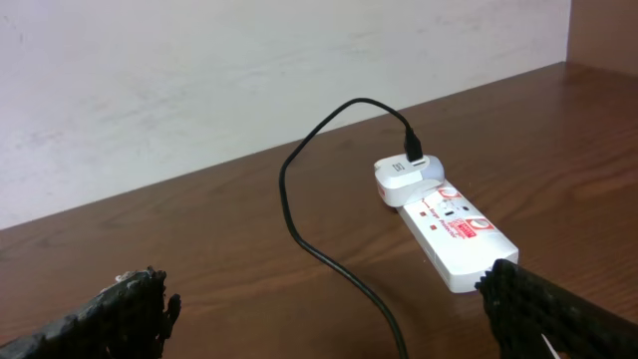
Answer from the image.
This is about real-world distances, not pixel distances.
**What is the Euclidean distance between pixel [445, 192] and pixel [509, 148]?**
15.8 cm.

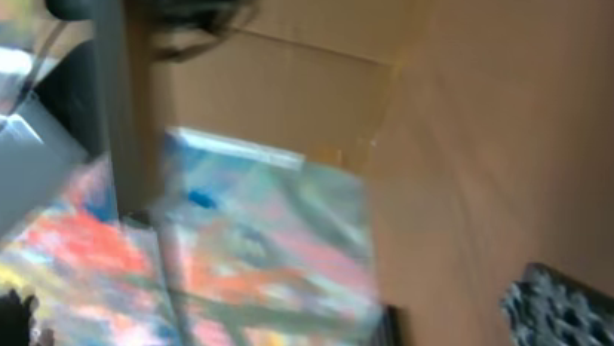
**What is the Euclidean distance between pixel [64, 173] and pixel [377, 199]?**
51.6 cm.

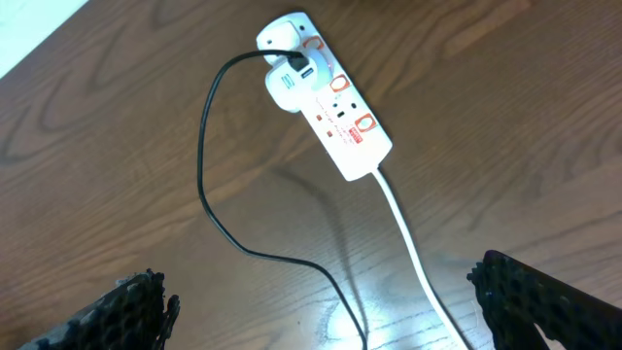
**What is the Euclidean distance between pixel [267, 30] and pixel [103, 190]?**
32.5 cm.

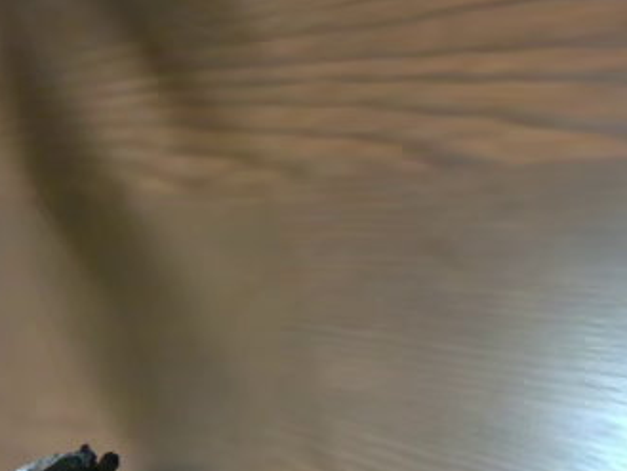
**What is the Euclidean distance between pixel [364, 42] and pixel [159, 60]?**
15.3 cm.

